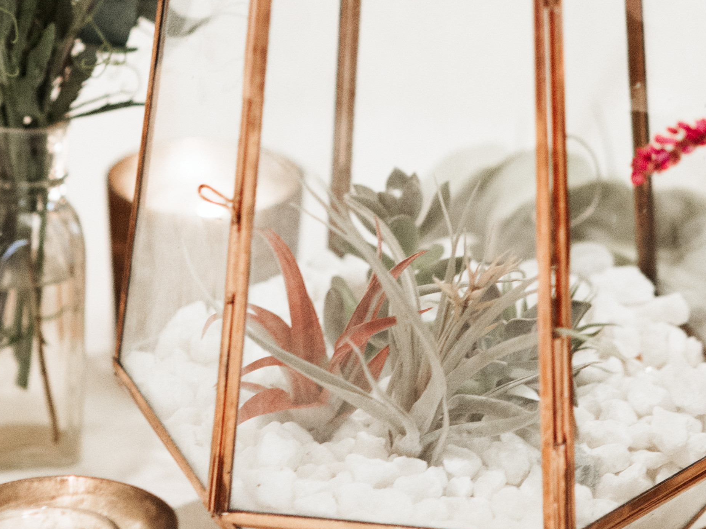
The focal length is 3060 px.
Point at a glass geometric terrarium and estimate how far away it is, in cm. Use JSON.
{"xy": [444, 142], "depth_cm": 78.0}
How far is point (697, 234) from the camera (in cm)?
82.0
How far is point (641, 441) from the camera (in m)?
0.777
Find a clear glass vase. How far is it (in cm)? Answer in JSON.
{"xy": [15, 307], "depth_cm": 86.7}
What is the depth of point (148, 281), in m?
0.815
